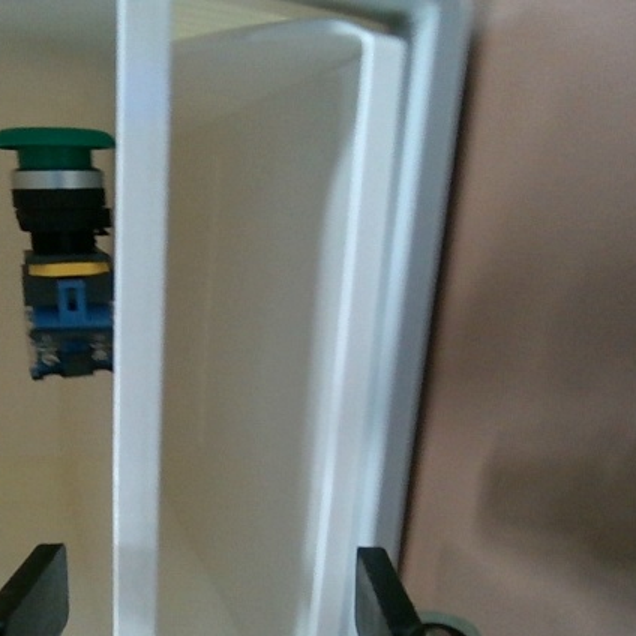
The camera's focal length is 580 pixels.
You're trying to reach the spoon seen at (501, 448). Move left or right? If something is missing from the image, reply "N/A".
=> N/A
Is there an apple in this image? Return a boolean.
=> False
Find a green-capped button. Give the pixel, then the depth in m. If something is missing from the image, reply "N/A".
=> (63, 255), 0.160 m
